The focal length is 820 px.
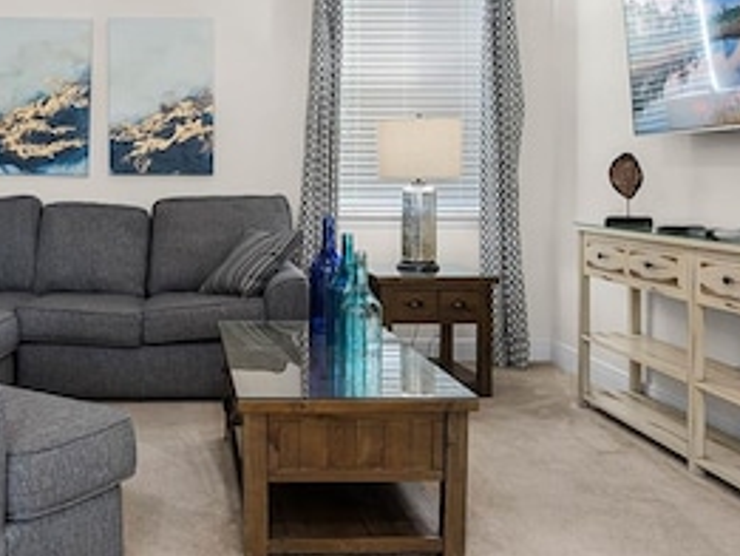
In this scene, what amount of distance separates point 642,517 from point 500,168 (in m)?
2.38

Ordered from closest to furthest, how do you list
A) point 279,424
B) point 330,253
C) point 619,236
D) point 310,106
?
point 279,424, point 330,253, point 619,236, point 310,106

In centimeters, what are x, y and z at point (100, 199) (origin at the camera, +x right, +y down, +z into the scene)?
(-156, -45, 449)

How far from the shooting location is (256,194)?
4.62m

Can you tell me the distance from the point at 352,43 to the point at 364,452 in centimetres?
300

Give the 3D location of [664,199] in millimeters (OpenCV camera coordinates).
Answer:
(1265, -369, 3994)

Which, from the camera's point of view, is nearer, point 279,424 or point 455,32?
point 279,424

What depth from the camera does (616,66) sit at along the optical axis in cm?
431

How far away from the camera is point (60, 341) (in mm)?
3599

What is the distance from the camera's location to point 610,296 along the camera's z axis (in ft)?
14.3

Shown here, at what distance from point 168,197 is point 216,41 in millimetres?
938

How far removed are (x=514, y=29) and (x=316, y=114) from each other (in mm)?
1212

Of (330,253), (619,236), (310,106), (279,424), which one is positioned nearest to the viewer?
(279,424)

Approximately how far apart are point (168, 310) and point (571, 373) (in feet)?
7.32

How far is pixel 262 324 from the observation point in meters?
3.26

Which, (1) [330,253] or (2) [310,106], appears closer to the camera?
(1) [330,253]

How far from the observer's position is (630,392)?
3964 millimetres

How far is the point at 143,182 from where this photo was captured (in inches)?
178

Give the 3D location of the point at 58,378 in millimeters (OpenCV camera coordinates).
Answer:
(-1457, 472, 3632)

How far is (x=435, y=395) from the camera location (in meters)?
2.29

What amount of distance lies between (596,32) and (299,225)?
1.85m

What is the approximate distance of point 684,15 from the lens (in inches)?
136

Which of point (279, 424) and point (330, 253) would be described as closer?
point (279, 424)
